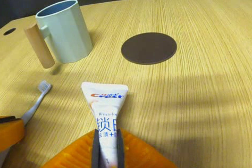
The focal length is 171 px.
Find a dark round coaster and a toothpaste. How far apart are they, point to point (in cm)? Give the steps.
Dark round coaster: pixel (149, 48), depth ≈ 26.7 cm
Toothpaste: pixel (106, 113), depth ≈ 14.6 cm
Gap in the image plane ≈ 10.2 cm
Depth gap = 26.7 − 14.6 = 12.1 cm
Straight-line distance = √(gap in the image plane² + depth gap²) = √(10.2² + 12.1²) = 15.8 cm
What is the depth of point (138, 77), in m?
0.221
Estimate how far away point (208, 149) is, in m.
0.114
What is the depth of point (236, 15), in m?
0.284
